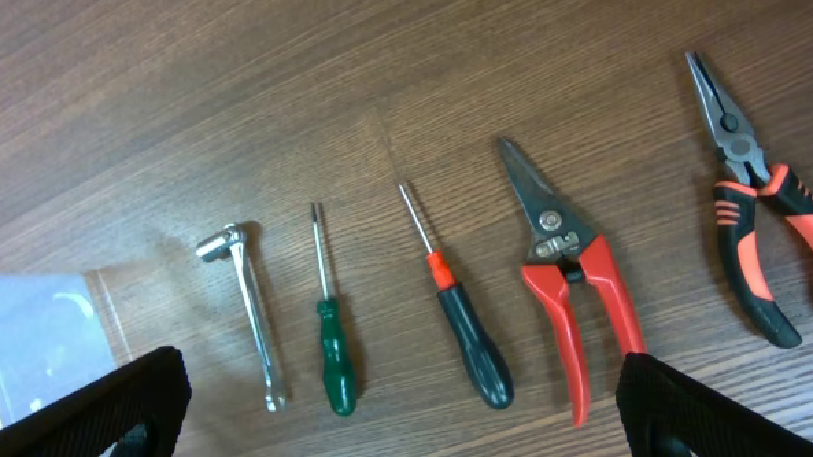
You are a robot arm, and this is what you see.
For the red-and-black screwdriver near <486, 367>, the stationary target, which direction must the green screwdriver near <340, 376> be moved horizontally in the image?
Right.
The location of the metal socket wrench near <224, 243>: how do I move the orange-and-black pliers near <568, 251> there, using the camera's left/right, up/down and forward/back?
Left by 8.6in, then up by 0.0in, then forward by 1.9in.
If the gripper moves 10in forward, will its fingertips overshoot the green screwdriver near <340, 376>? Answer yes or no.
Yes.
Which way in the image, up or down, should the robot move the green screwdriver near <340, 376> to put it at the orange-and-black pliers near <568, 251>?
Up.
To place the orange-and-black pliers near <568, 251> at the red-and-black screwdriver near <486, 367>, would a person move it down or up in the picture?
Down.
